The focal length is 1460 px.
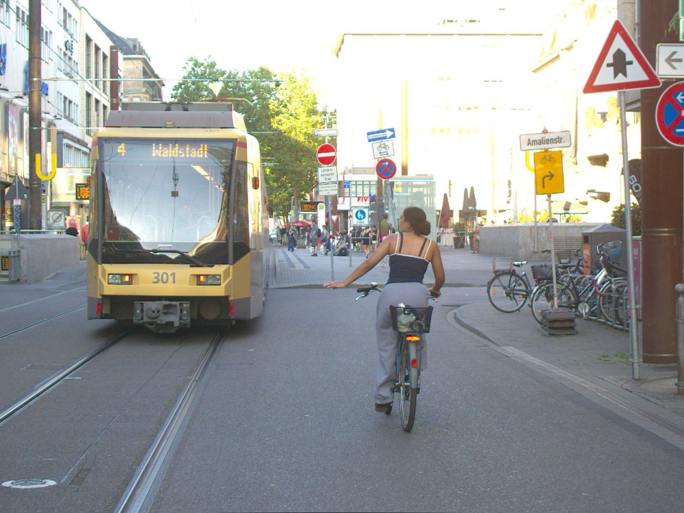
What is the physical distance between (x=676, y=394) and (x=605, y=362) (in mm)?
3170

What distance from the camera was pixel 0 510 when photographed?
813cm

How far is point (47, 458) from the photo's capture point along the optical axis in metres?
9.94

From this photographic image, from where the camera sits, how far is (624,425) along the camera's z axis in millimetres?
11948

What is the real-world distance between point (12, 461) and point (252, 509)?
98.6 inches

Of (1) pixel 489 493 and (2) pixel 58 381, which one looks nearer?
(1) pixel 489 493

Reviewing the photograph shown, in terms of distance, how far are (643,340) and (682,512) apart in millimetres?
12463

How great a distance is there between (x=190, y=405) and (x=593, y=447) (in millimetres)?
4013

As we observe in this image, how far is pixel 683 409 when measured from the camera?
1298 centimetres

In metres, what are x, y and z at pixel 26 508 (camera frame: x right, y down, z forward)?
(-1.74, 1.38, 8.08)

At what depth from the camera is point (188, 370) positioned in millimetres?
16286

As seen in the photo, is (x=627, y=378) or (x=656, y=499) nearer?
(x=656, y=499)

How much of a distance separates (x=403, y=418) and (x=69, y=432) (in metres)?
2.58

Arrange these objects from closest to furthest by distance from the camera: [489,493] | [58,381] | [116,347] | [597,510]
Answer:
1. [597,510]
2. [489,493]
3. [58,381]
4. [116,347]

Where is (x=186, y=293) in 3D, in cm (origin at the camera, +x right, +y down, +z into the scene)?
(-207, 49, 1944)

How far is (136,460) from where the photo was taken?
32.3ft

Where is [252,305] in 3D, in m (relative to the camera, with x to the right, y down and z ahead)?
(-1.23, 0.67, 20.27)

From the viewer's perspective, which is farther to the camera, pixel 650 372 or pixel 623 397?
pixel 650 372

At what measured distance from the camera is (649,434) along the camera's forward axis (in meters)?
11.4

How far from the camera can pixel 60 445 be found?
34.4 ft

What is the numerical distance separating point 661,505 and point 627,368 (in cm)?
838

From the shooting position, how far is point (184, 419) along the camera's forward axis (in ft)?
40.1

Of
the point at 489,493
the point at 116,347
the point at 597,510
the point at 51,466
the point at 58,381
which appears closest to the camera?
the point at 597,510
